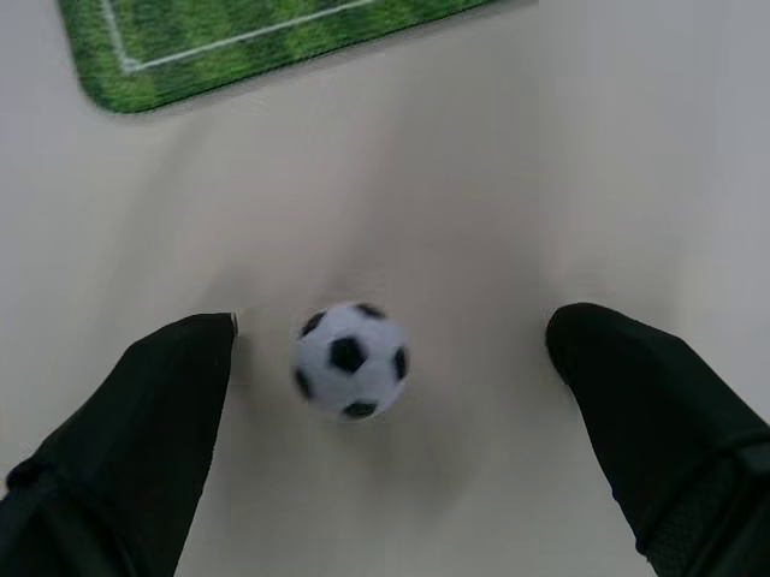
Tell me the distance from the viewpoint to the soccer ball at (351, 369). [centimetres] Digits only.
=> 8.5
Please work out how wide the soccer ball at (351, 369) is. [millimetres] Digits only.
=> 21
